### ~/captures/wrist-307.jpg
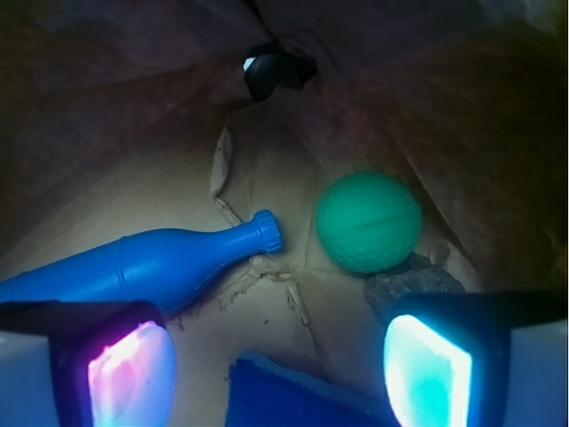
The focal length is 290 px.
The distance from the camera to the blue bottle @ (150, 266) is 0.105 m.
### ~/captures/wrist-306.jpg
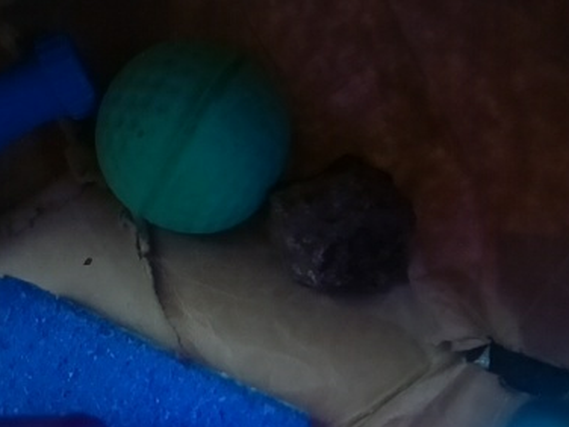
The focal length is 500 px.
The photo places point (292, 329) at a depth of 0.110 m.
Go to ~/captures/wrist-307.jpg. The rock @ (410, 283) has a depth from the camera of 0.104 m.
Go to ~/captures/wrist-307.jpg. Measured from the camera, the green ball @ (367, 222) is 0.105 m away.
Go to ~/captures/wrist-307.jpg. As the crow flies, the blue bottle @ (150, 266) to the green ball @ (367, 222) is 0.080 m.
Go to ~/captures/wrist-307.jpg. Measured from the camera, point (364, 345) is 0.122 m away.
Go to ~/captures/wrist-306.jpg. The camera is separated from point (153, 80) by 0.105 m.
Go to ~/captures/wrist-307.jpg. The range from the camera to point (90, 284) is 0.102 m.
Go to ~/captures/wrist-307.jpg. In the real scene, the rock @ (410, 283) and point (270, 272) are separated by 0.055 m, point to point.
